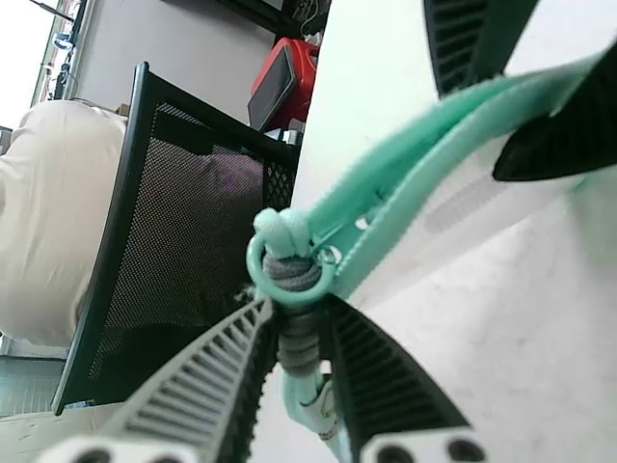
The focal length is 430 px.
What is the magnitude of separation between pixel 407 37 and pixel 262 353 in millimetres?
315

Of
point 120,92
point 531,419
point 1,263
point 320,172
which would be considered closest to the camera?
point 531,419

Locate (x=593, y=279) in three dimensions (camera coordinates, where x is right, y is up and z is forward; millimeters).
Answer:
(143, -23, 219)

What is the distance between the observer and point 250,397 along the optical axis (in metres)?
0.097

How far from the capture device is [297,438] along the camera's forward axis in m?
0.368

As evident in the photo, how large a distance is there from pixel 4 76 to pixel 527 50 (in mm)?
2395

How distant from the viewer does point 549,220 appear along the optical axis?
0.785ft

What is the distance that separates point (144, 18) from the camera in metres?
1.982

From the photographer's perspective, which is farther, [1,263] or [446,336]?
[1,263]

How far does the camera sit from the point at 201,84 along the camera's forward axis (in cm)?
215.9

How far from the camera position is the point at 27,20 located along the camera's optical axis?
2022mm

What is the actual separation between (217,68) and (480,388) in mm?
2200

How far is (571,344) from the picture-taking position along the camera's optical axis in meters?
0.222

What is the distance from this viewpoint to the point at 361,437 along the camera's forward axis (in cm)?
8.2

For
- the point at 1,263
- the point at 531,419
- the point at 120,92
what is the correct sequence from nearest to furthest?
the point at 531,419, the point at 1,263, the point at 120,92

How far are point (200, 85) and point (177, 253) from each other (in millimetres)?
1662

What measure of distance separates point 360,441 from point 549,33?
27.1cm

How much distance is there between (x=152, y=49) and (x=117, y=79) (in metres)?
0.217

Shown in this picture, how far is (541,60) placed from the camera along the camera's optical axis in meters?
0.259

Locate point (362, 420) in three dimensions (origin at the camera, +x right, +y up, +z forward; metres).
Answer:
(0.010, -0.037, 0.086)

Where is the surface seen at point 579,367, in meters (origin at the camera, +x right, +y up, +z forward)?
(0.135, -0.067, 0.218)

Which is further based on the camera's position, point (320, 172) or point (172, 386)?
point (320, 172)

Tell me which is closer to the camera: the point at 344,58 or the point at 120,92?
the point at 344,58
